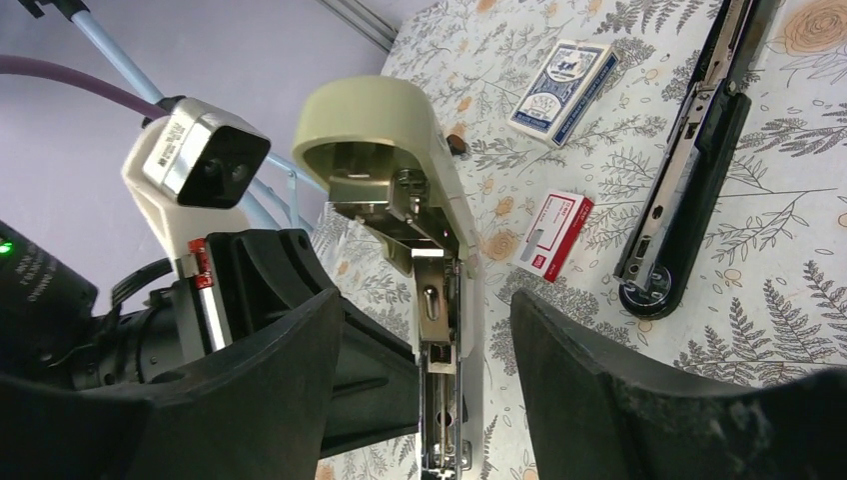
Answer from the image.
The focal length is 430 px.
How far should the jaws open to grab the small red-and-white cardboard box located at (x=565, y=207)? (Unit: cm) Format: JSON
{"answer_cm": 3.7}
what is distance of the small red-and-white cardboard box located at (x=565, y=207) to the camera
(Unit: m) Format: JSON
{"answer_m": 0.326}
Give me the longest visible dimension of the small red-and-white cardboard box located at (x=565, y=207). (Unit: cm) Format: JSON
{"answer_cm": 6.7}
